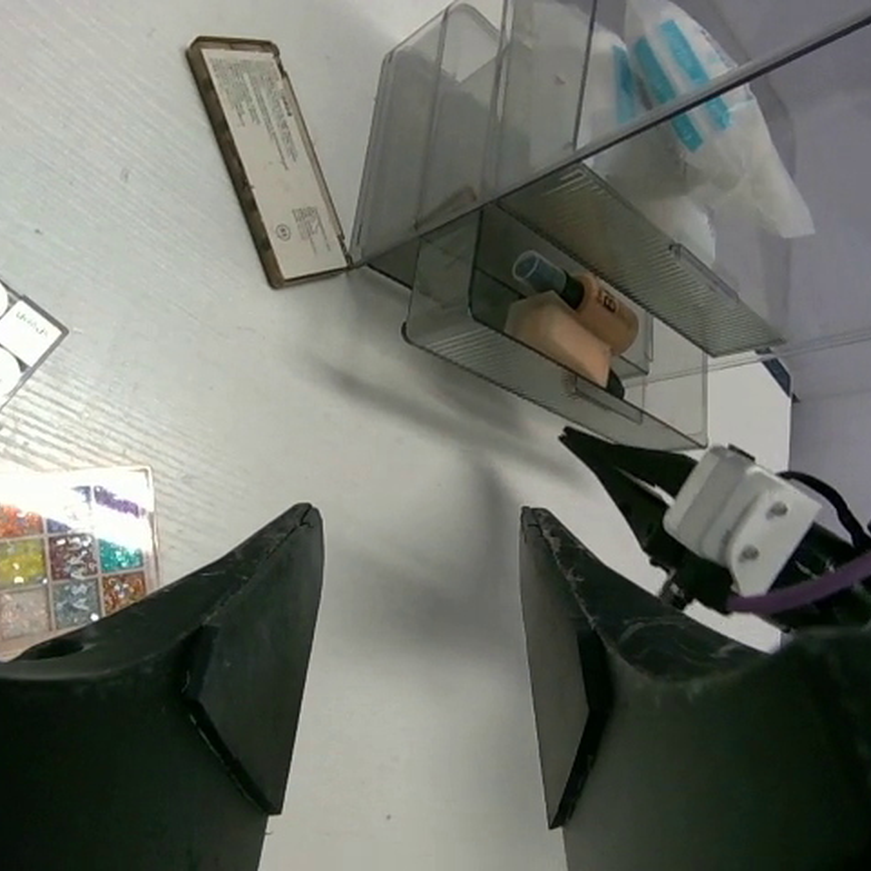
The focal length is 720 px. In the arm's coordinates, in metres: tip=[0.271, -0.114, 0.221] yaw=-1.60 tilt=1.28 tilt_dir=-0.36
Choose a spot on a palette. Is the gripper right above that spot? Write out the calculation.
Palette: at (62, 543)
Where the gripper would land: (62, 567)
Gap right in the picture ≈ -0.001 m
Gap up in the picture ≈ 0.010 m
Picture right, in the arm's axes = (cos(yaw), sin(yaw)) = (cos(-1.60), sin(-1.60)) = (-0.029, -1.000)
Picture up, in the arm's axes = (-sin(yaw), cos(yaw)) = (1.000, -0.029)
Move = gap right × picture right + gap up × picture up = -0.001 × (-0.029, -1.000) + 0.010 × (1.000, -0.029) = (0.010, 0.001) m
Target = tip + move = (0.271, -0.114) + (0.010, 0.001) = (0.281, -0.113) m
Distance to move = √(0.010² + 0.001²) = 0.010 m
Lined up (within 0.02 m)? 0.010 < 0.02, so yes
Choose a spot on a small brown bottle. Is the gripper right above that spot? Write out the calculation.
Small brown bottle: at (601, 313)
Where the gripper would land: (62, 567)
Gap right in the picture ≈ 0.250 m
Gap up in the picture ≈ 0.163 m
Picture right, in the arm's axes = (cos(yaw), sin(yaw)) = (cos(-1.60), sin(-1.60)) = (-0.029, -1.000)
Picture up, in the arm's axes = (-sin(yaw), cos(yaw)) = (1.000, -0.029)
Move = gap right × picture right + gap up × picture up = 0.250 × (-0.029, -1.000) + 0.163 × (1.000, -0.029) = (0.156, -0.255) m
Target = tip + move = (0.271, -0.114) + (0.156, -0.255) = (0.427, -0.369) m
Distance to move = √(0.156² + (-0.255)²) = 0.299 m
Lined up (within 0.02 m)? 0.299 ≥ 0.02, so no
